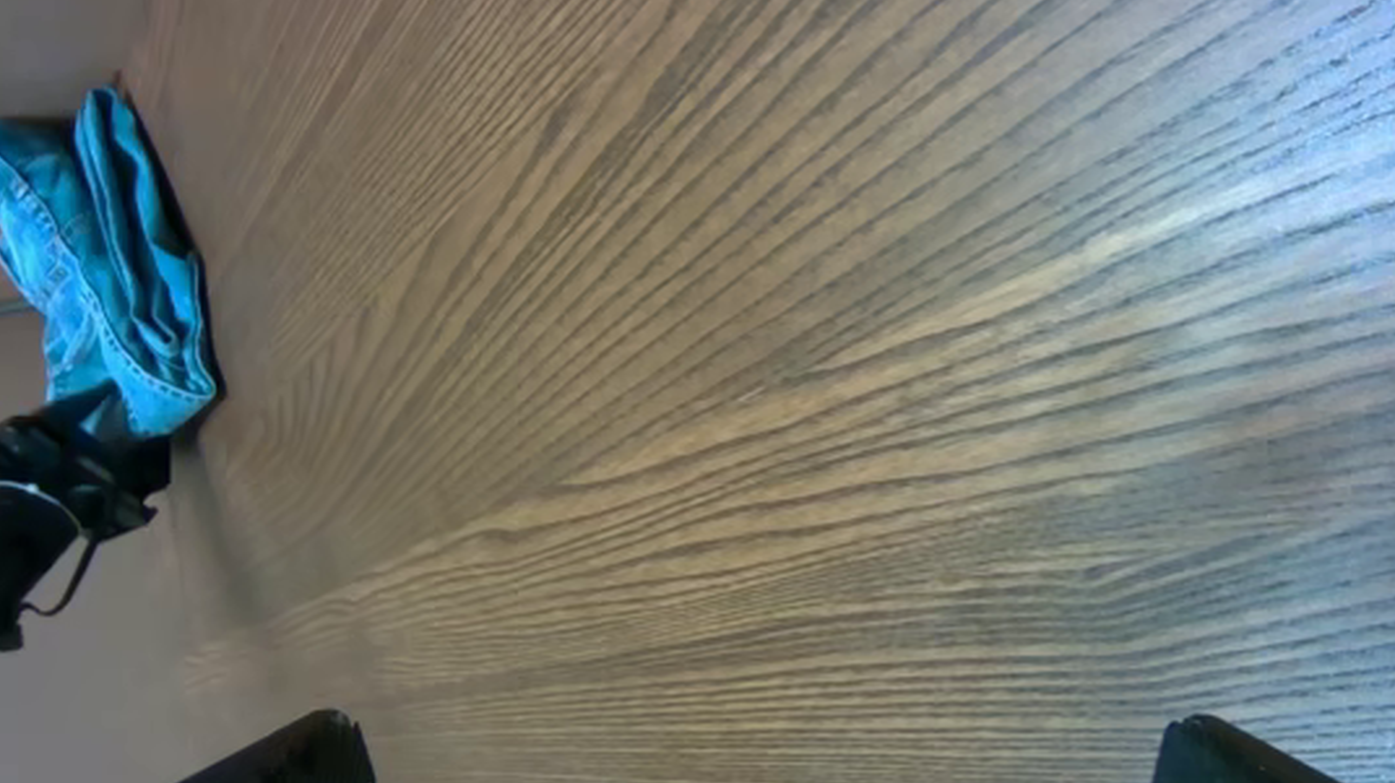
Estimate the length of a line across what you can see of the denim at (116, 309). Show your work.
Physical size ≈ 22.3 cm
Opposite edges: (47, 123), (162, 433)
Size in pixels = √((162 - 47)² + (433 - 123)²) = 331 px
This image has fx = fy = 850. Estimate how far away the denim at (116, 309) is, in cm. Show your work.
Depth = focal length · physical size / size in pixels = 850 · 22.3 / 331 = 57.3 cm
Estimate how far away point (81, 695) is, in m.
0.818
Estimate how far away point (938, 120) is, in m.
0.204
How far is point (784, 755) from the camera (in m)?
0.290
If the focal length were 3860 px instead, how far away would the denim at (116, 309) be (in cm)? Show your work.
Depth = focal length · physical size / size in pixels = 3860 · 22.3 / 331 = 260.1 cm
